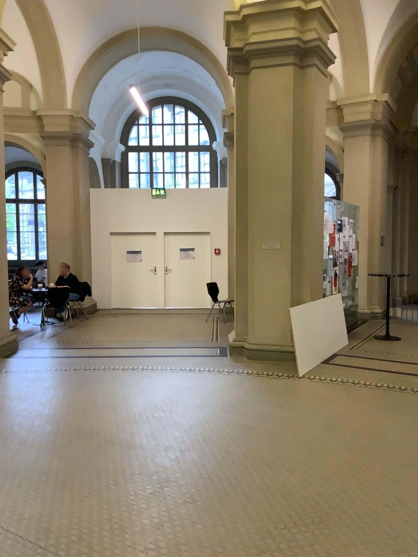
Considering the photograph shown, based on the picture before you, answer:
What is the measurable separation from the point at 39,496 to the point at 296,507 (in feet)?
5.16

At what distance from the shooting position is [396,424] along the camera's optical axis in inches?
159

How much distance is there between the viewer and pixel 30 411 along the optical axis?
4363 mm

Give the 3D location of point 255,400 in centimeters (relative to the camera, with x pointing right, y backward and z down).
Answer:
(45, -464, 124)

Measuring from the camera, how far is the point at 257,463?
330cm

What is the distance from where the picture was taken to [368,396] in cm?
476

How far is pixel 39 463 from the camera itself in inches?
130

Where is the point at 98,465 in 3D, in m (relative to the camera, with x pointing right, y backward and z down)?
(-0.79, -3.27, 1.33)

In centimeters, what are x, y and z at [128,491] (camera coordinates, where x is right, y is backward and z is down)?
(-51, -293, 136)

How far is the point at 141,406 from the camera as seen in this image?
14.7ft

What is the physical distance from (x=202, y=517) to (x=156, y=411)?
69.7 inches

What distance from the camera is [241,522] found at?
2.60 metres

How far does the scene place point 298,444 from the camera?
363 centimetres

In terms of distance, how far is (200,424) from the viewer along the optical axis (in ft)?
13.2
